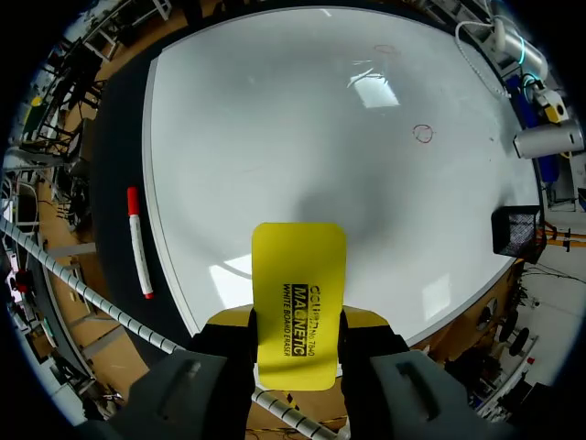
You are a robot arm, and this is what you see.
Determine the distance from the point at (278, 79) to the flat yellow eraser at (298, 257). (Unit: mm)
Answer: ~214 mm
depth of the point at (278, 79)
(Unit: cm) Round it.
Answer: About 18 cm from the camera.
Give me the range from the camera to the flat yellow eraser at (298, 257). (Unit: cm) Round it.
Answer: Its depth is about 9 cm.
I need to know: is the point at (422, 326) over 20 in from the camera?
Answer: No
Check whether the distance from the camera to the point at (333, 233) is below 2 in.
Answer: No
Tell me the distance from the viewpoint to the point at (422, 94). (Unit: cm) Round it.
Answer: 19 cm.
